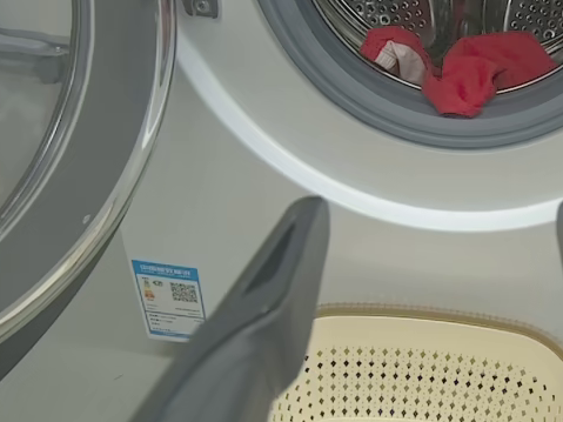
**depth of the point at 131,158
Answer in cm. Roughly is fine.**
32 centimetres

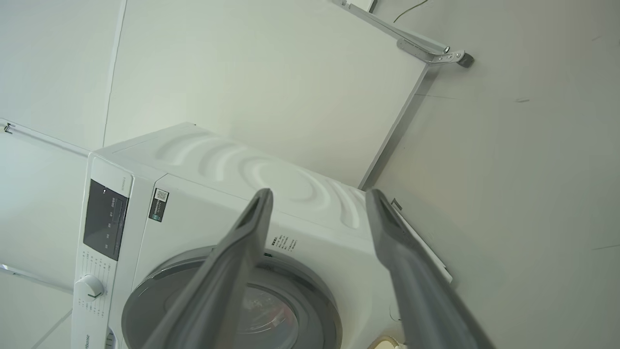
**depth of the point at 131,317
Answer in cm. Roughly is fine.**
47 centimetres

